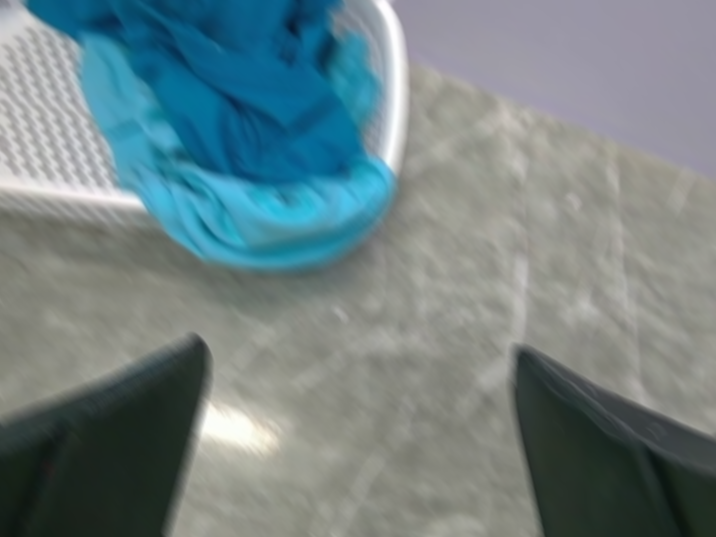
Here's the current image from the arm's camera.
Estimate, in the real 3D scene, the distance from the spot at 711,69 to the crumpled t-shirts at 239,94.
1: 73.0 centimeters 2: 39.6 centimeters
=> 2
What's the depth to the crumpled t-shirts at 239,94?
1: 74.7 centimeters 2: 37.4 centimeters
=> 2
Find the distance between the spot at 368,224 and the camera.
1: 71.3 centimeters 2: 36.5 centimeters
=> 2
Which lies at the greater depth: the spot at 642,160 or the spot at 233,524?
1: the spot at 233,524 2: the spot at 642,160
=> 2
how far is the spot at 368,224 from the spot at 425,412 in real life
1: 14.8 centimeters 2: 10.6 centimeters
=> 1
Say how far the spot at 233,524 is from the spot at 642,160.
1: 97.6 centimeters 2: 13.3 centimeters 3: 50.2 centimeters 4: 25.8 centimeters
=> 3
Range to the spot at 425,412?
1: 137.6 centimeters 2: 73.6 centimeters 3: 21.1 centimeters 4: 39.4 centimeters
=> 4
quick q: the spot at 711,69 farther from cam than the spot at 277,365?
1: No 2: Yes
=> 2
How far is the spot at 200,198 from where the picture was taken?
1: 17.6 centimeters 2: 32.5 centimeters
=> 2
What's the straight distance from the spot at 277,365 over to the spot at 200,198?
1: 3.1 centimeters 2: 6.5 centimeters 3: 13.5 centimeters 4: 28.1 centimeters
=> 3
